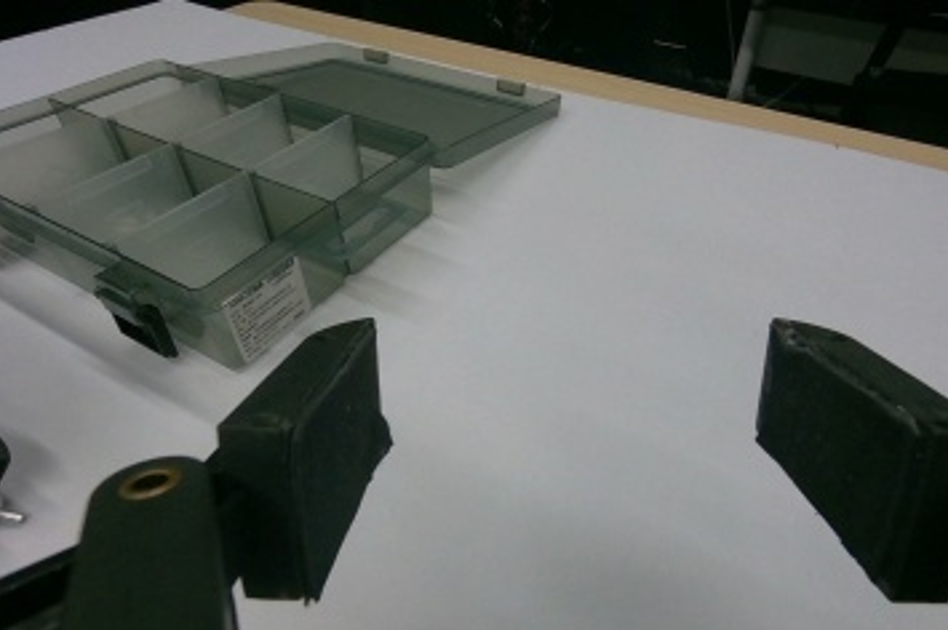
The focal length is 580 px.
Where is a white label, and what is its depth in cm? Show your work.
Pixel: (268, 308)
Endpoints: (234, 334), (302, 287)
Apparent span = √((302 - 234)² + (334 - 287)²) = 83 px
True span ≈ 3.2 cm
Depth = focal length × true span / apparent span = 580 × 3.2 / 83 = 22.4 cm
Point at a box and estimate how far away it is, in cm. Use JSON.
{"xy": [287, 198], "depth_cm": 23.9}
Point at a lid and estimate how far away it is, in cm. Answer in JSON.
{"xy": [468, 110], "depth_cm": 37.6}
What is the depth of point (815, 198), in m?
0.309
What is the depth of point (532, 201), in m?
0.304
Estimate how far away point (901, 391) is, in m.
0.069
